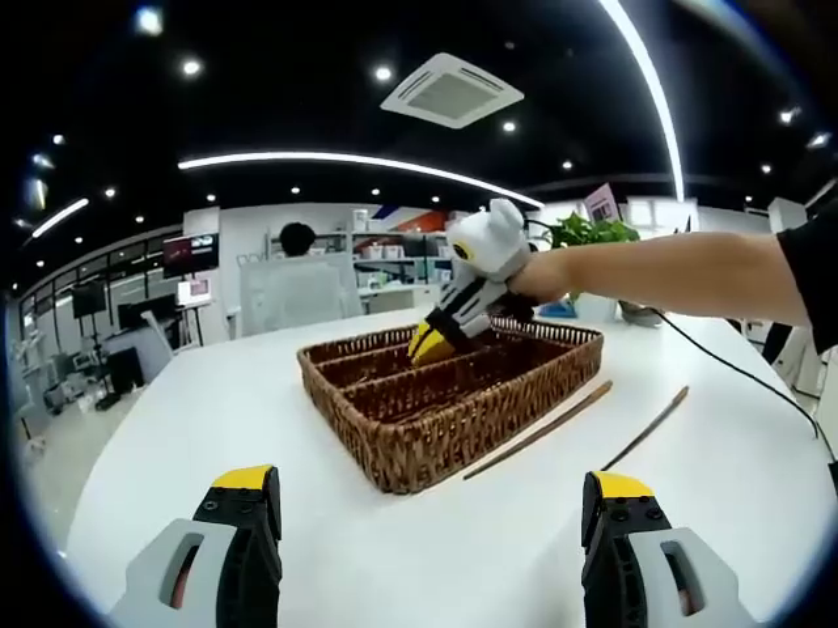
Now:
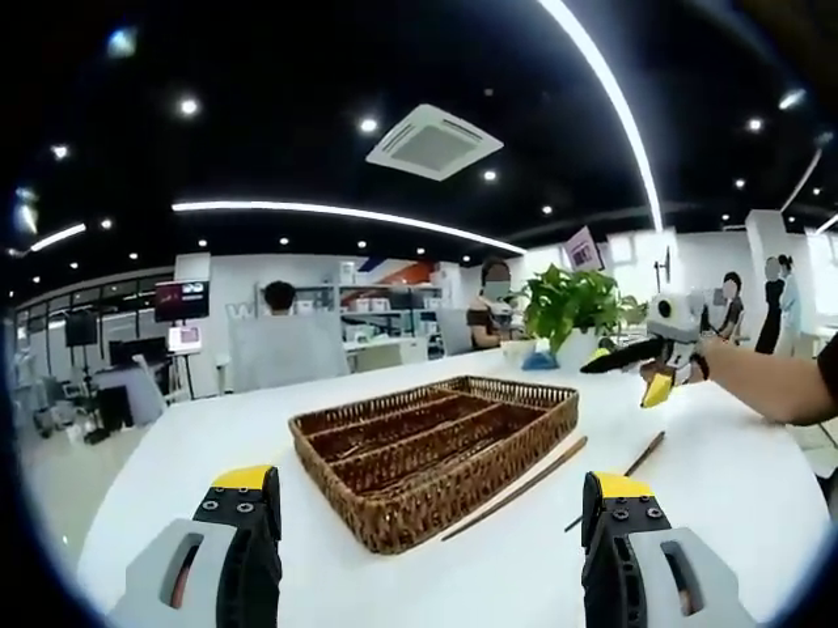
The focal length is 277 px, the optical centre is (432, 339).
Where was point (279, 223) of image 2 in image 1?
[291, 171]
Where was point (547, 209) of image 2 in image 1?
[568, 165]
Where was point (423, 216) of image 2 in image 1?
[439, 165]
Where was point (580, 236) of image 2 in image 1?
[601, 192]
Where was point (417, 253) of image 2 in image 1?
[431, 201]
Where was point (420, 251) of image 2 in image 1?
[435, 200]
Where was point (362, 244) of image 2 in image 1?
[375, 191]
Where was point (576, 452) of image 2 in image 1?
[603, 394]
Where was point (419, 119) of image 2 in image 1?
[437, 67]
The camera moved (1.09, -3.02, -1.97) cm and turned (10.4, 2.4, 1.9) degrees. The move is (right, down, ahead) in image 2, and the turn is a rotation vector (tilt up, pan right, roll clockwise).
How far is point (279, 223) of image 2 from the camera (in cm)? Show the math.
Same point in image 1: (291, 171)
Lens distortion: too large to triangulate
Depth by eye ≈ 354.3 cm
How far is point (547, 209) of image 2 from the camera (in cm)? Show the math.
Same point in image 1: (568, 165)
Lens distortion: too large to triangulate
Depth by eye ≈ 370.7 cm
